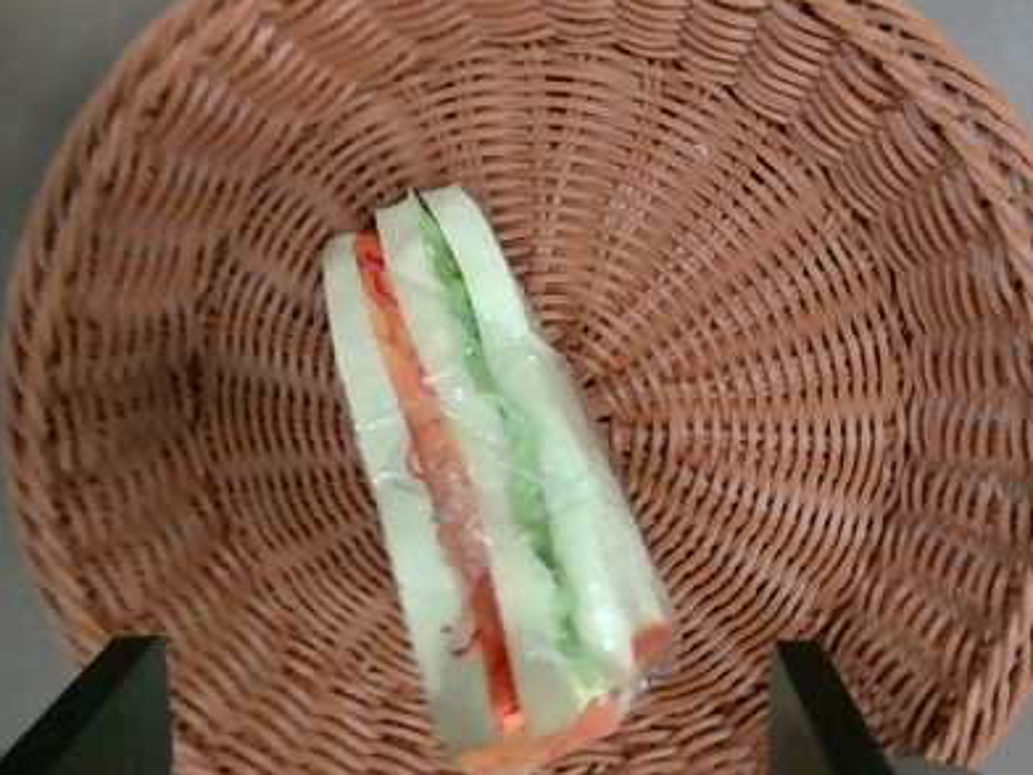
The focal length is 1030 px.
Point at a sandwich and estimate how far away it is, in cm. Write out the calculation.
Position in the image: (486, 486)
Opposite edges: (381, 515), (601, 441)
Size in the image = √((601 - 381)² + (515 - 441)²) = 232 px
True size ≈ 5.2 cm
Distance from the camera = focal length × true size / size in the image = 1030 × 5.2 / 232 = 23.1 cm
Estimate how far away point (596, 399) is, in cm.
31.0
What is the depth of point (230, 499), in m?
0.32
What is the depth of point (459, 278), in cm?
26.4
